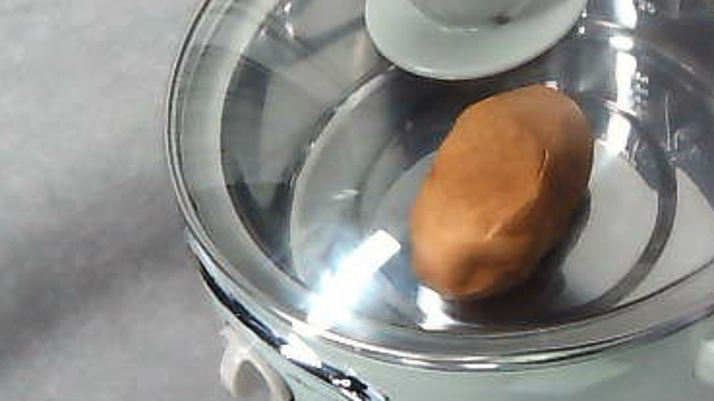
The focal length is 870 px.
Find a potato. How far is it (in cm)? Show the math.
Position in the image: (502, 192)
Edges: (445, 298), (559, 92)
Span in pixels = sqrt((559 - 445)^2 + (298 - 92)^2) = 235 px
Real span: about 9.0 cm
Distance from the camera = focal length * real span / span in pixels = 870 * 9.0 / 235 = 33.3 cm
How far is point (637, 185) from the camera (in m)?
0.37
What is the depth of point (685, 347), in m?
0.25
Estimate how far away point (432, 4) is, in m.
0.27
